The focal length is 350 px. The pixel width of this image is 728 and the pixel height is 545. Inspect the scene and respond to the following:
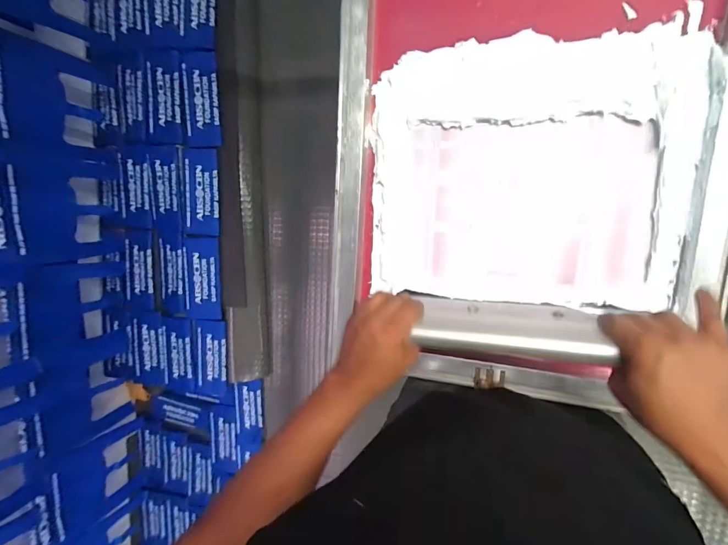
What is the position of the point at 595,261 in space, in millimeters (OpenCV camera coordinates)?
(295, -14, 449)

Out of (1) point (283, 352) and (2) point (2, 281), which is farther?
(1) point (283, 352)

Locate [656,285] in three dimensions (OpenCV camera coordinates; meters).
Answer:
(0.360, 0.016, 0.432)

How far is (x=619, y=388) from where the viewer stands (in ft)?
1.073

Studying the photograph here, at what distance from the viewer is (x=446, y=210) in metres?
0.499

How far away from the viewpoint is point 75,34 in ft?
3.978

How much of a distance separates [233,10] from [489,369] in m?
1.485

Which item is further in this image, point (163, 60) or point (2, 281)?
point (163, 60)

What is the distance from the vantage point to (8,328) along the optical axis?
104.4 centimetres

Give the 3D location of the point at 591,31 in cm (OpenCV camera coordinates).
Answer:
(27.2, -28.9, 42.0)

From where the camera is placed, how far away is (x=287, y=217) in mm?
1538

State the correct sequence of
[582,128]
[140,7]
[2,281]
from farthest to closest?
[140,7], [2,281], [582,128]

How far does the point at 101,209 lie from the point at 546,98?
5.269 feet

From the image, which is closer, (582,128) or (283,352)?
(582,128)

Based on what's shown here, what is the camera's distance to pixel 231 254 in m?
1.427

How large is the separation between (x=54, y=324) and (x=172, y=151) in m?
0.732

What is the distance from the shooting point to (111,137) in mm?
1384

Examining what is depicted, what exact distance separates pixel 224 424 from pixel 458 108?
1.715m

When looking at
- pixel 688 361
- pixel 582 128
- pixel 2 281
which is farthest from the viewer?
pixel 2 281

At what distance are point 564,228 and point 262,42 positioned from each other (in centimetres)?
138.9

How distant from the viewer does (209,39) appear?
4.154 ft

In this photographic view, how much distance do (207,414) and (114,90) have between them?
1.434 meters

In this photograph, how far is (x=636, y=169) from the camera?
42.3cm
